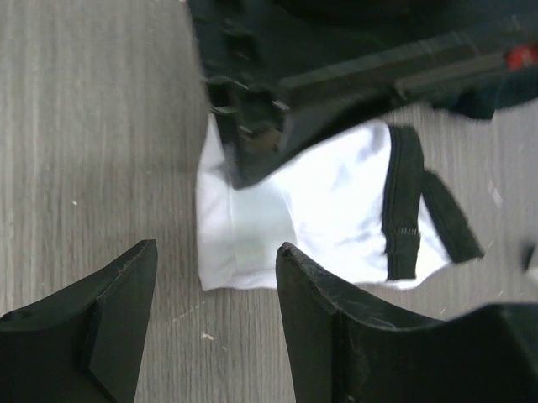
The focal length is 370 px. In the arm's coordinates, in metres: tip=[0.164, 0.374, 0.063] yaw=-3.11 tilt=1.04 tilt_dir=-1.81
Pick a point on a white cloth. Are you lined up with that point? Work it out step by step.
White cloth: at (310, 207)
Where the gripper would land if lowered vertically: (176, 248)
Error right in the picture ≈ 0.073 m
Error up in the picture ≈ 0.023 m
Picture right, in the arm's axes = (cos(yaw), sin(yaw)) = (cos(-3.11), sin(-3.11)) = (-1.000, -0.032)
Picture up, in the arm's axes = (-sin(yaw), cos(yaw)) = (0.032, -1.000)
Move = error right × picture right + error up × picture up = 0.073 × (-1.000, -0.032) + 0.023 × (0.032, -1.000) = (-0.072, -0.025) m
Target = tip + move = (0.164, 0.374) + (-0.072, -0.025) = (0.092, 0.349) m
Length of the move = √((-0.072)² + (-0.025)²) = 0.076 m
Lined up (within 0.02 m)? 0.076 ≥ 0.02, so no
